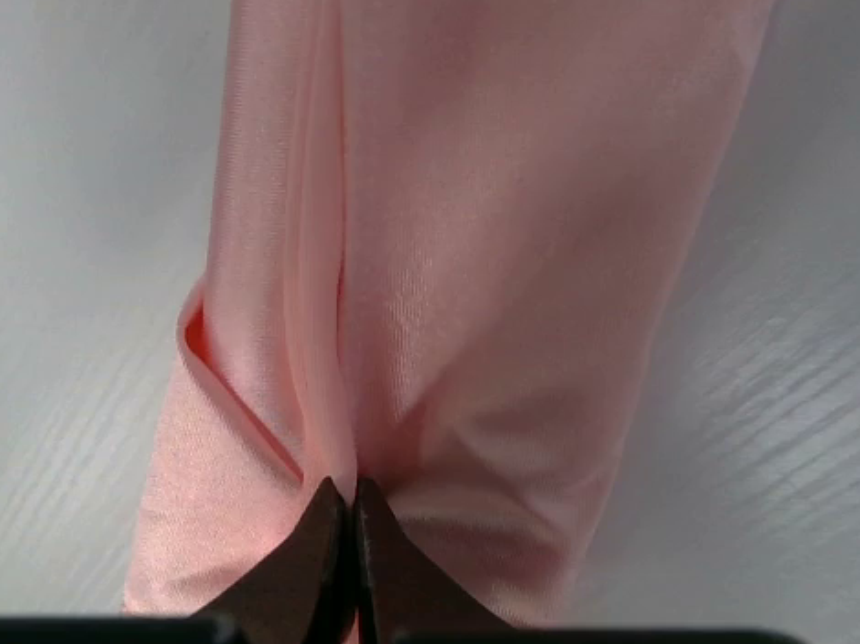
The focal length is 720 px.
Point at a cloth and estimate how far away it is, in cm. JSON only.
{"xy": [471, 156], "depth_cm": 12.3}
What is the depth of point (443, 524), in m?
0.140
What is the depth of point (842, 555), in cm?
12.4
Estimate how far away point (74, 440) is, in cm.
18.7
